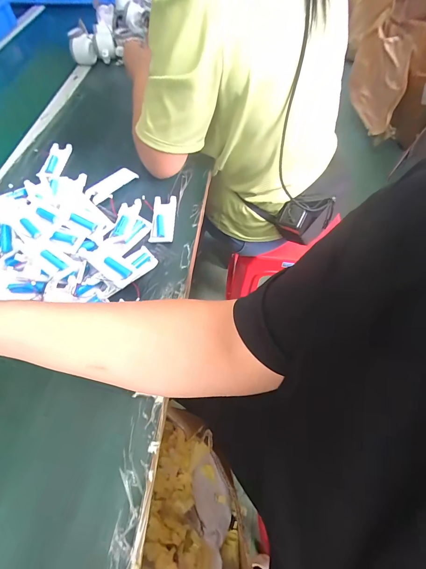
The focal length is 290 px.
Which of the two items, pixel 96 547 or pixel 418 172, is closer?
pixel 418 172

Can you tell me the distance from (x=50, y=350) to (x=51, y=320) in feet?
0.108

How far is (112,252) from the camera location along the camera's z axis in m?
0.453

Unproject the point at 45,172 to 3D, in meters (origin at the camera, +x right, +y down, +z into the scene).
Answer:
(-0.336, -0.223, 0.580)

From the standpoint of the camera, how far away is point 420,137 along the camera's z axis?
4.273 feet

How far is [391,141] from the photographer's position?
1.554 meters

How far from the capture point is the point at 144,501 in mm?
319

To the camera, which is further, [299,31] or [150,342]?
[299,31]

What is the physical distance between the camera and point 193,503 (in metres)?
0.676

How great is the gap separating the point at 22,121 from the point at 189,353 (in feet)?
4.268

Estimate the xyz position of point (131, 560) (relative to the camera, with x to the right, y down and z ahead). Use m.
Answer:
(-0.084, 0.283, 0.297)

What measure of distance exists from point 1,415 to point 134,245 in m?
0.292

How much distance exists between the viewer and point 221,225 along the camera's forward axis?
0.728 meters

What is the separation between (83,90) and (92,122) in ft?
0.432

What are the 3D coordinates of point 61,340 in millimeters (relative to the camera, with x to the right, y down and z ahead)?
(-165, 61, 316)

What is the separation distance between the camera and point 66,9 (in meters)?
1.136

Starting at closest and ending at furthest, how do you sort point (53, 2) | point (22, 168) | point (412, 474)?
point (412, 474), point (22, 168), point (53, 2)

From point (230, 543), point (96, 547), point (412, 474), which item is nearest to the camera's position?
point (412, 474)

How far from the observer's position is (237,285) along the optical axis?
98.8cm

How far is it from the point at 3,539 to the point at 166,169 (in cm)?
54.2

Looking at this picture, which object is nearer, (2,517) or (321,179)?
(2,517)

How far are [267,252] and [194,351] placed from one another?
532mm

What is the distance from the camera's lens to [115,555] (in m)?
0.296
